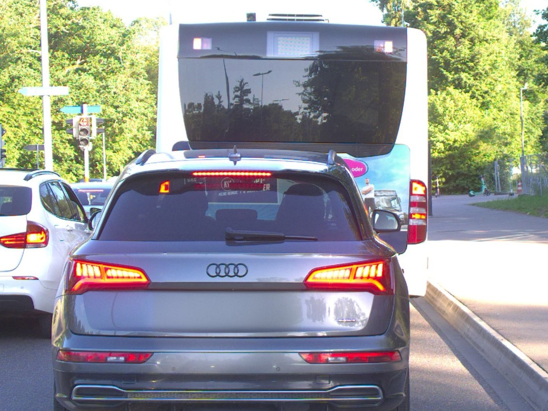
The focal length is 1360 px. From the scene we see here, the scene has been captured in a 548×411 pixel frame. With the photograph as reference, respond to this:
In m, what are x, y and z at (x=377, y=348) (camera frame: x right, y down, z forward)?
(0.50, 0.69, 6.60)

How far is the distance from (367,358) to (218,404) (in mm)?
743

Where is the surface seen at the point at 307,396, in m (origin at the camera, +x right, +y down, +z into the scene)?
(0.16, 0.90, 6.50)

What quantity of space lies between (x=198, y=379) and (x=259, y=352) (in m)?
0.32

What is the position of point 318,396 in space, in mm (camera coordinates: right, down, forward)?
(211, 907, 6510)

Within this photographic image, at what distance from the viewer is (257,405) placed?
648cm

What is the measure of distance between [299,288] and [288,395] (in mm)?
513

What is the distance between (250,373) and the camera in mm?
6513

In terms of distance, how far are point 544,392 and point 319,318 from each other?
2899 millimetres

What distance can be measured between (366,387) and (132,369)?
1128mm

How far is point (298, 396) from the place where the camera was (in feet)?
21.3

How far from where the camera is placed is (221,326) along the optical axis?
6531mm

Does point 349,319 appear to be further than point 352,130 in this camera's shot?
No

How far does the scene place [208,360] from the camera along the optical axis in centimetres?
650

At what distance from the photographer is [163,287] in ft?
21.7

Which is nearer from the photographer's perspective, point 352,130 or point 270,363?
point 270,363

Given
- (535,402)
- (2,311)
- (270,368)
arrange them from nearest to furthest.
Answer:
1. (270,368)
2. (535,402)
3. (2,311)

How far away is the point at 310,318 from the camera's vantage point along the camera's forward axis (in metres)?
6.62

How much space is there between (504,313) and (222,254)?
6814mm

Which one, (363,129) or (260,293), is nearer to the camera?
(260,293)

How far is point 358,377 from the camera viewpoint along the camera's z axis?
6564 mm

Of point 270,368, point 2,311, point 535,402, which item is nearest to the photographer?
point 270,368

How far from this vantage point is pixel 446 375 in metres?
10.2
